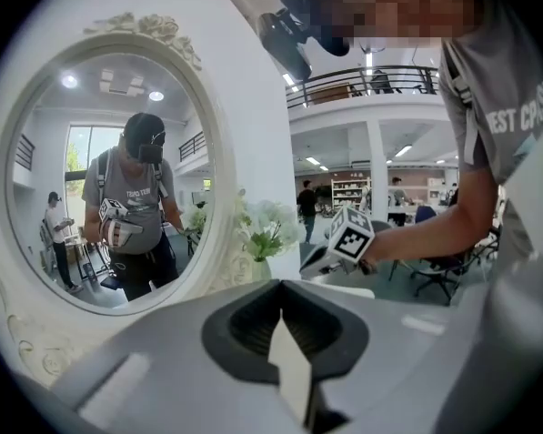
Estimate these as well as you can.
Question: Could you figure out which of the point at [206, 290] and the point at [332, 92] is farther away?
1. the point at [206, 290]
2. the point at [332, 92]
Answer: 2

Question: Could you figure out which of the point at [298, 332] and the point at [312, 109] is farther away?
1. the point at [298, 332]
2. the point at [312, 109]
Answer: 2

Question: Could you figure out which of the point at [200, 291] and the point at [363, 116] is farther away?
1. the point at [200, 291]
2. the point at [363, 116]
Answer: 2

